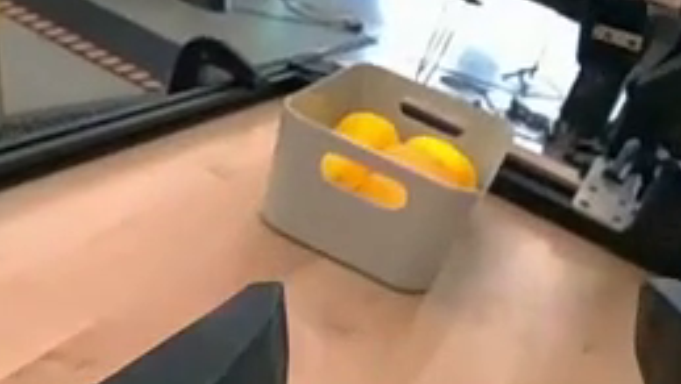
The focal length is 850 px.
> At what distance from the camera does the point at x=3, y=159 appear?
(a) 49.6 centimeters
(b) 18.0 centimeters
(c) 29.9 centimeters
a
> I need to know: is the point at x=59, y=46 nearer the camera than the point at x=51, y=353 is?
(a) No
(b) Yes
a
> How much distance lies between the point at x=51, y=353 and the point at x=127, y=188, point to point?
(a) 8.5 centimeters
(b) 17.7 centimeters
b
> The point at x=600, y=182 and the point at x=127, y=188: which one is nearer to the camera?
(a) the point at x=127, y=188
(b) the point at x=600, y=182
a
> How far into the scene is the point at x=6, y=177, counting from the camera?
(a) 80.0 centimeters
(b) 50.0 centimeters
b
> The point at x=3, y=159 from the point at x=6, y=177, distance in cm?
1.1 centimeters
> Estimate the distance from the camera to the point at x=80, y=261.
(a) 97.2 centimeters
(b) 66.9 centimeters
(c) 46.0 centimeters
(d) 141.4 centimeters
c
